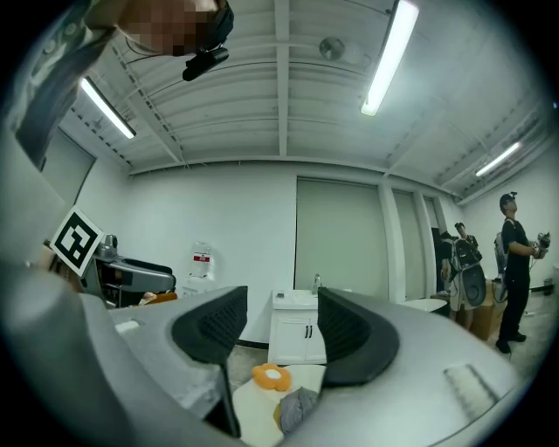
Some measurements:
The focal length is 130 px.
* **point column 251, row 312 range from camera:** 1.4 meters
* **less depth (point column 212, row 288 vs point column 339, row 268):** Point column 212, row 288
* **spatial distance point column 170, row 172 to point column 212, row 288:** 2.3 meters
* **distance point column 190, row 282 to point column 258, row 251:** 0.9 meters
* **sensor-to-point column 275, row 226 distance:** 1.7 meters
